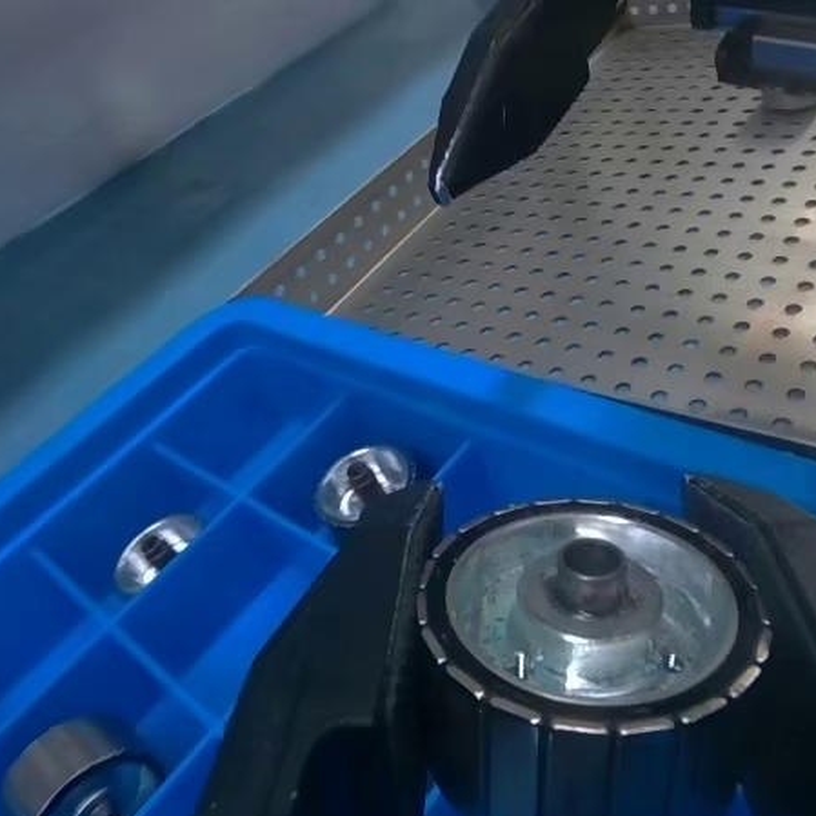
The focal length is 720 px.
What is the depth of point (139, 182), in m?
0.557
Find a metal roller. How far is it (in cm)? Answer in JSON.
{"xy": [597, 636], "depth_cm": 7.2}
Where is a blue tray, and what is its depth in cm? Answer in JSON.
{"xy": [22, 640], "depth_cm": 22.8}
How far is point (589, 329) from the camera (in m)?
0.305
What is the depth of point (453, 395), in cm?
20.4
